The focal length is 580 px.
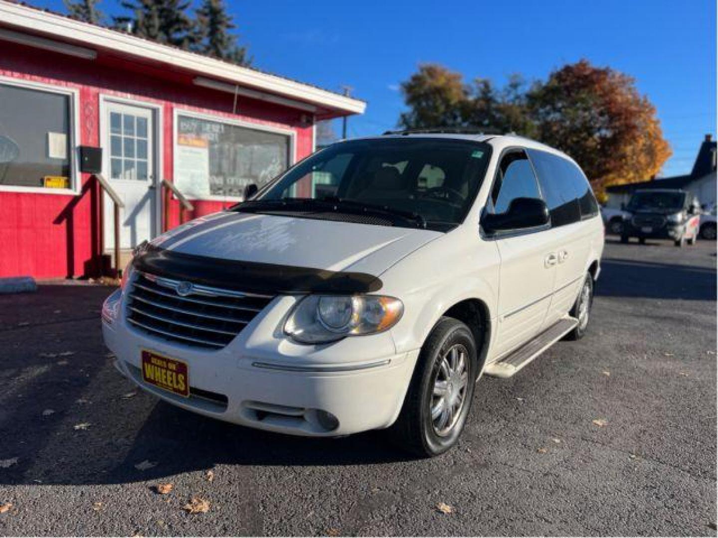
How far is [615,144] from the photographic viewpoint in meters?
30.5

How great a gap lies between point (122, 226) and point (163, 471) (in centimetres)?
628

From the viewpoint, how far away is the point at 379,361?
8.64 ft

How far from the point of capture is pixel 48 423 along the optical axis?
3504mm

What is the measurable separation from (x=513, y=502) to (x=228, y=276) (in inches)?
69.8

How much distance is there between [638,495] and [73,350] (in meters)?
4.33

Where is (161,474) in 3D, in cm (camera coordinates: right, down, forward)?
(-100, 105, 295)

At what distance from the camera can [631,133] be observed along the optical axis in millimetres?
30219

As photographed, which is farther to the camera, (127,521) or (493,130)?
(493,130)

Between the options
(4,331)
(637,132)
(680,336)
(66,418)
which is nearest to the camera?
(66,418)

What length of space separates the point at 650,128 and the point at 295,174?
3267 cm

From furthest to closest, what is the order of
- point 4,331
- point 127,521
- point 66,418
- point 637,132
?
point 637,132
point 4,331
point 66,418
point 127,521

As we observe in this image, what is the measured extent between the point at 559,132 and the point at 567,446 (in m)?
29.6

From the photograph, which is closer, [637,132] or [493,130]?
[493,130]

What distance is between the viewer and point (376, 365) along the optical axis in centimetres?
263

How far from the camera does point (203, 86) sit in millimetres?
9039

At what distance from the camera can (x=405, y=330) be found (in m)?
2.73

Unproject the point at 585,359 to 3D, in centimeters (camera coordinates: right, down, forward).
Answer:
(210, 84, 538)

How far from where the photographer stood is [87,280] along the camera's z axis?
8141 mm

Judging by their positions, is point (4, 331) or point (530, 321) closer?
point (530, 321)

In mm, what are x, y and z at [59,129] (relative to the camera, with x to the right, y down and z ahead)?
(-3987, -1862, 7715)

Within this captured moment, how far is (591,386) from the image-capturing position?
4.62m

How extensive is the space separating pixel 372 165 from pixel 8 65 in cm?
551
